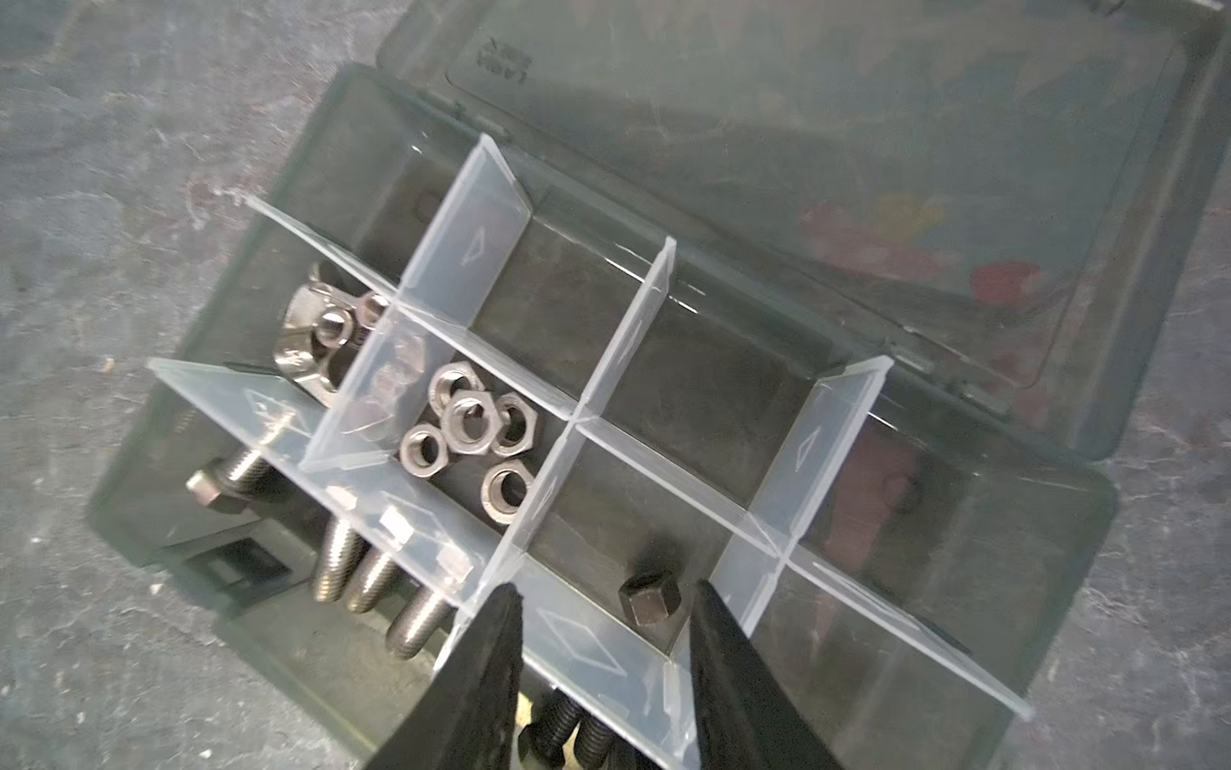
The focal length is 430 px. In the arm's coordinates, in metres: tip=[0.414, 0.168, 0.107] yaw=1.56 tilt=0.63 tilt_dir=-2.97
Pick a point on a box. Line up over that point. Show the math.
Box: pixel (1039, 566)
Where the gripper would land: (628, 528)
Gap right in the image: about 0.129 m
Gap up in the image: about -0.002 m
Image right, in the arm's axes = (cos(yaw), sin(yaw)) = (cos(1.56), sin(1.56)) = (0.011, 1.000)
Image up, in the arm's axes = (-sin(yaw), cos(yaw)) = (-1.000, 0.011)
Move = gap right * image right + gap up * image up = 0.129 * (0.011, 1.000) + (-0.002) * (-1.000, 0.011) = (0.003, 0.129) m
Target = tip + move = (0.414, 0.168) + (0.003, 0.129) = (0.417, 0.297) m
Length of the move = sqrt(0.003^2 + 0.129^2) = 0.129 m
Lined up before moving (within 0.02 m)? 0.129 >= 0.02, so no
